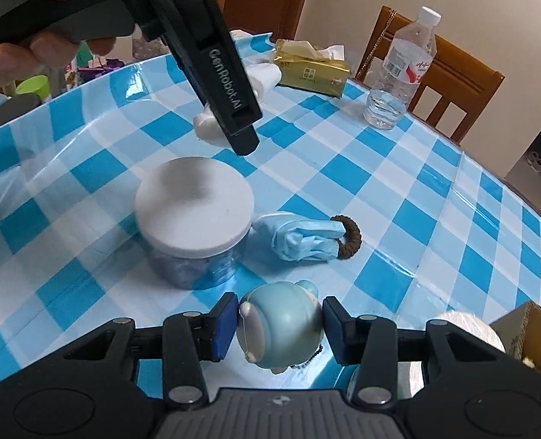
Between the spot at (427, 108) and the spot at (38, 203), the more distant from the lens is the spot at (427, 108).
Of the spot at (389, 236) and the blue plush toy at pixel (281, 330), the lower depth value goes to the blue plush toy at pixel (281, 330).
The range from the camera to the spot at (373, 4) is 1644 mm.
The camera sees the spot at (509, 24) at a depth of 1192 mm.
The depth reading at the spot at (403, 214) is 397 mm.
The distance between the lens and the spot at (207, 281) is 276 mm.
